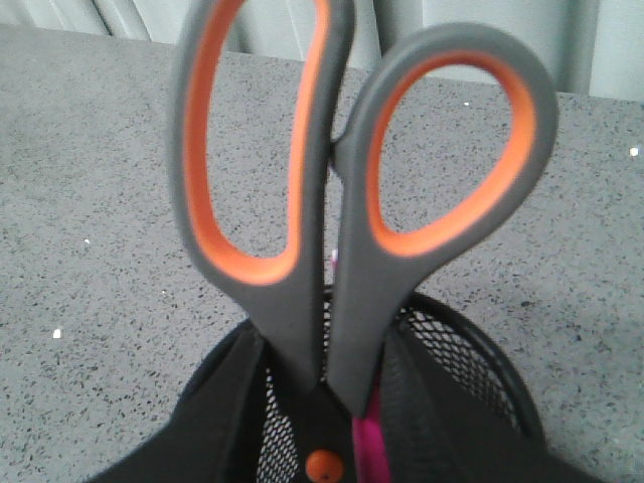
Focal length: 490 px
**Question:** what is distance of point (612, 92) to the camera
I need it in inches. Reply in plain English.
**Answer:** Roughly 13.1 in.

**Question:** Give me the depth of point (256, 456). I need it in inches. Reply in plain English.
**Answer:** It's about 3.6 in away.

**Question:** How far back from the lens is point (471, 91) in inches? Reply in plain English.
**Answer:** 14.2 in.

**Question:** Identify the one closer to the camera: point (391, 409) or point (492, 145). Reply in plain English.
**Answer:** Point (391, 409).

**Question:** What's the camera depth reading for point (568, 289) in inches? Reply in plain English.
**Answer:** Close to 9.3 in.

